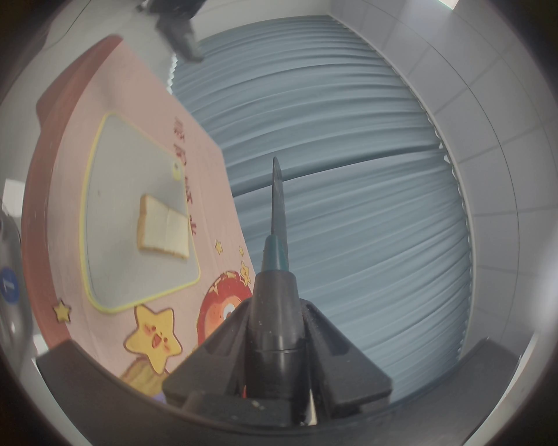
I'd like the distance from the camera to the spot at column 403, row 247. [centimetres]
102 centimetres.

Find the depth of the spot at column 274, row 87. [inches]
45 inches.

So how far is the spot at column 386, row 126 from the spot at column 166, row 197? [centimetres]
168 centimetres.

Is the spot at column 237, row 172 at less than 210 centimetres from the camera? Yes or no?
Yes.

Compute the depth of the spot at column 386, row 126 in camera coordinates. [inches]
41 inches.

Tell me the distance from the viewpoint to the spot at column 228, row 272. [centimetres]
38 centimetres.

